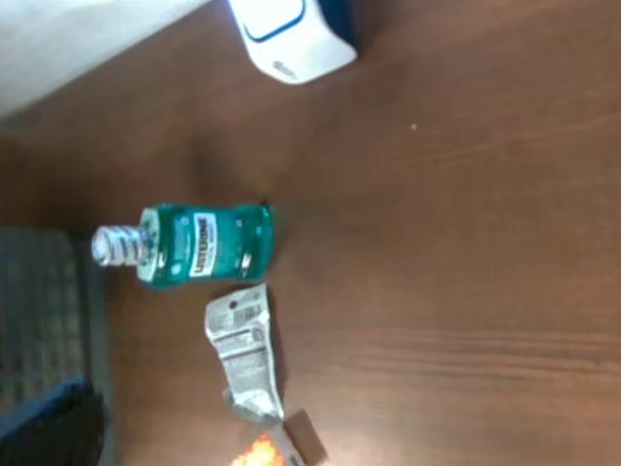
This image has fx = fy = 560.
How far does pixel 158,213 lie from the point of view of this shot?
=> ~20 inches
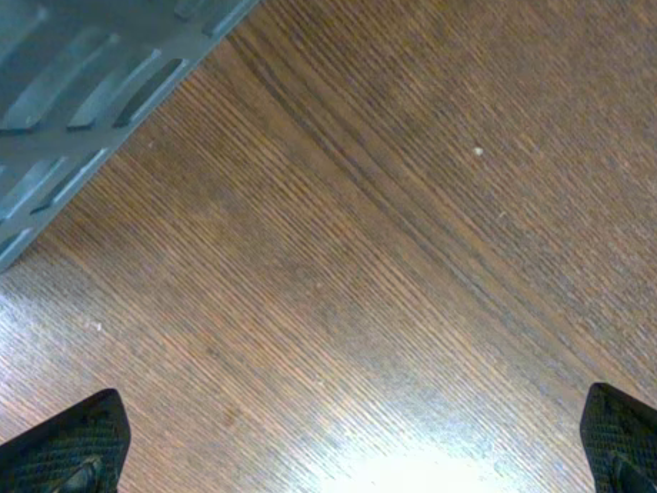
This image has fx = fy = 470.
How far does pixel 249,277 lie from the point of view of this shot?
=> ~8 inches
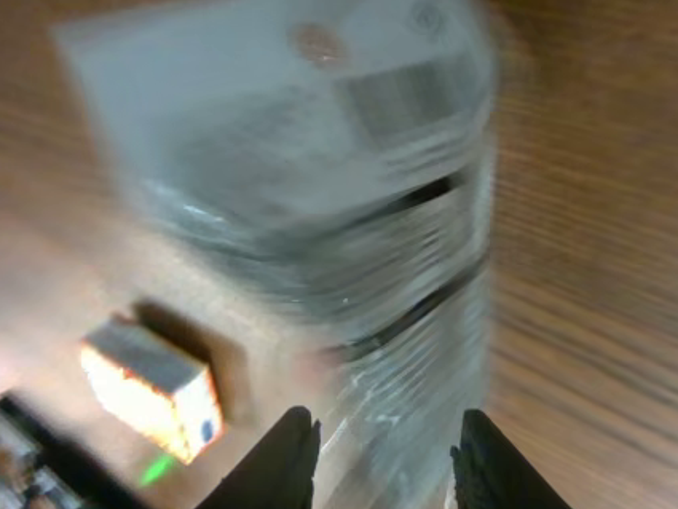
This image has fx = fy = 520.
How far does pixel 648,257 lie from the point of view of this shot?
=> ~4 inches
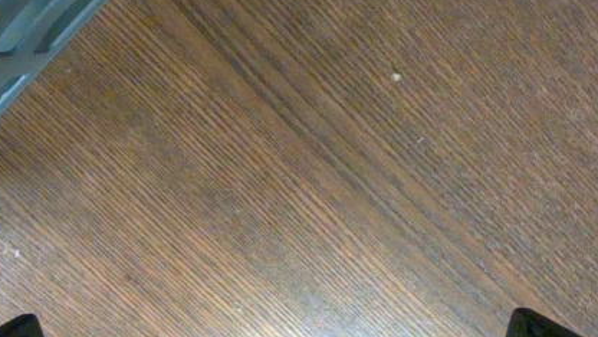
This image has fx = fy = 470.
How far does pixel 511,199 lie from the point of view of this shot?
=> ~8 inches
